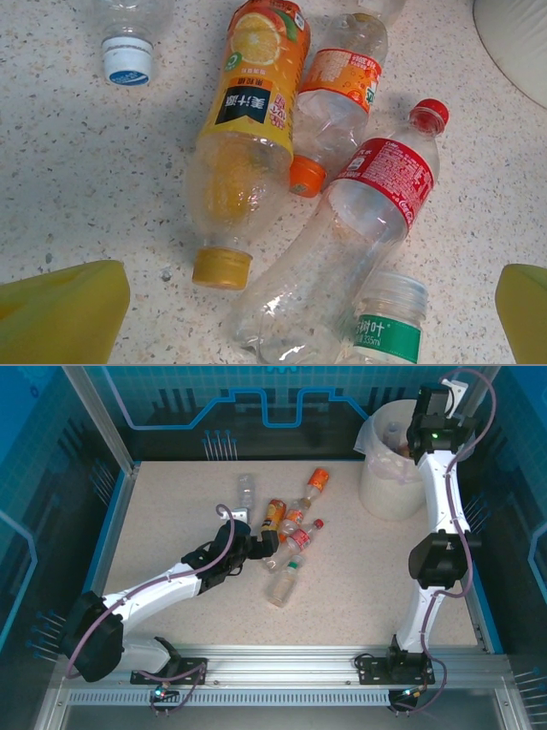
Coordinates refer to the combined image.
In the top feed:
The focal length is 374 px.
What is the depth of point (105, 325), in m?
0.09
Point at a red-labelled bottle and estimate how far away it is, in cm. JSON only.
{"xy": [377, 189], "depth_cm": 23.4}
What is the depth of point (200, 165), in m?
0.21
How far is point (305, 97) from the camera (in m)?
0.27
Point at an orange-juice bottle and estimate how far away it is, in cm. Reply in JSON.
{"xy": [248, 128], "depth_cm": 21.7}
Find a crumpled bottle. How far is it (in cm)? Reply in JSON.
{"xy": [336, 97], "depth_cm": 26.7}
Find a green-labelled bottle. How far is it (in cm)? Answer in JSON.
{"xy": [381, 333], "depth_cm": 21.4}
